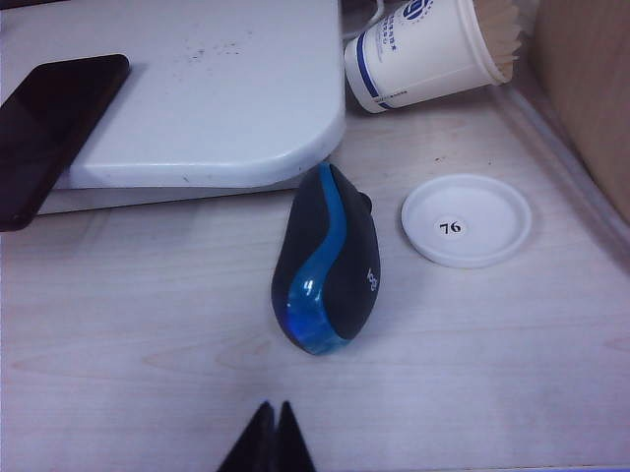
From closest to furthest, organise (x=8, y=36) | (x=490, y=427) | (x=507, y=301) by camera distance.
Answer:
(x=490, y=427) → (x=507, y=301) → (x=8, y=36)

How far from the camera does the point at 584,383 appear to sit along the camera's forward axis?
18.8 cm

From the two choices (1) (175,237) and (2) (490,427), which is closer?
(2) (490,427)

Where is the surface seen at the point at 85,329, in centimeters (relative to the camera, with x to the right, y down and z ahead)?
(-12.8, 5.2, 24.5)

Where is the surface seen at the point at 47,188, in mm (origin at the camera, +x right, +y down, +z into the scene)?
(-142, -24, 235)

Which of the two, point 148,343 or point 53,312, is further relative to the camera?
point 53,312

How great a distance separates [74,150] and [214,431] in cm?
17.2

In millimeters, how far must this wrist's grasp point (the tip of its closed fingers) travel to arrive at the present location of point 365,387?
113

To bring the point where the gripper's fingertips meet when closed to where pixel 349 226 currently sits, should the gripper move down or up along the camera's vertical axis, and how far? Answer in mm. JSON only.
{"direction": "up", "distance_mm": 41}

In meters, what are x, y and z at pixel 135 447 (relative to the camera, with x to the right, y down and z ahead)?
(-0.082, 0.095, 0.199)

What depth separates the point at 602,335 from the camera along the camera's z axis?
7.88 inches

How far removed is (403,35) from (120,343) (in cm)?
24.0

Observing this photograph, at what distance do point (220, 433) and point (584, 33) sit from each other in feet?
0.928

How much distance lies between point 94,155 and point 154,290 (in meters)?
0.083

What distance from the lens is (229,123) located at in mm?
258

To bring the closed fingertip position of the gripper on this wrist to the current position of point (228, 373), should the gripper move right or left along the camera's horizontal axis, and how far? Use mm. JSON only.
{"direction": "left", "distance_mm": 35}

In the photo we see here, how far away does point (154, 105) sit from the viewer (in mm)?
282

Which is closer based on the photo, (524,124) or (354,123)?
(524,124)

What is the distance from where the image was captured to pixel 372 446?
185 mm

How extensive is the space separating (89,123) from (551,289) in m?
0.272

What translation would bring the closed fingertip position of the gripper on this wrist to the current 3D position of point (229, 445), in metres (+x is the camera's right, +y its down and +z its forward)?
(-0.030, 0.054, 0.098)

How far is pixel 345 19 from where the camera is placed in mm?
405

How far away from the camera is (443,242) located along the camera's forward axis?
243 millimetres

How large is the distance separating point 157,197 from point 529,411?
236 mm

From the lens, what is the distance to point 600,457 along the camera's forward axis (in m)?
0.169

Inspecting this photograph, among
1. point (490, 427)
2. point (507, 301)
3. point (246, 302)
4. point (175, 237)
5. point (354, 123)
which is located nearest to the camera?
point (490, 427)

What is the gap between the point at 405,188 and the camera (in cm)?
27.8
